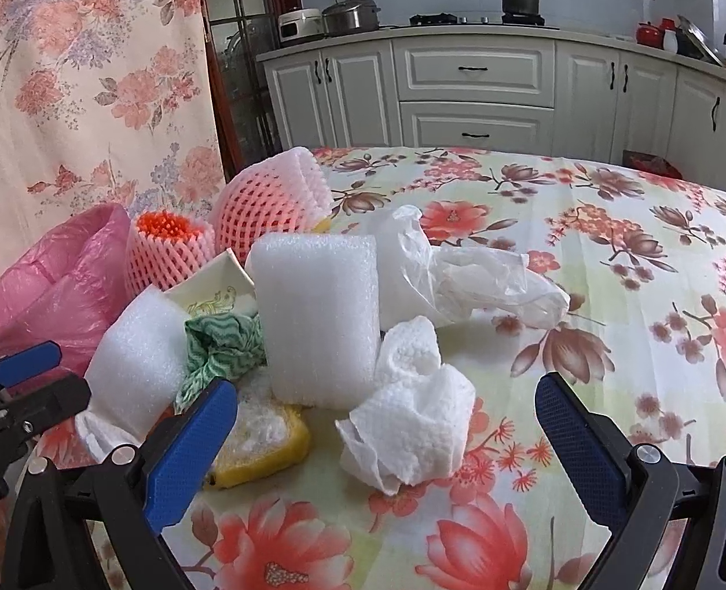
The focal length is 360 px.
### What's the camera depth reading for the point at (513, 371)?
Roughly 19 cm.

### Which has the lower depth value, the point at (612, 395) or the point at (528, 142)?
The point at (612, 395).

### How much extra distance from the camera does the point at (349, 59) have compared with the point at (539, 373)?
Roughly 128 cm.

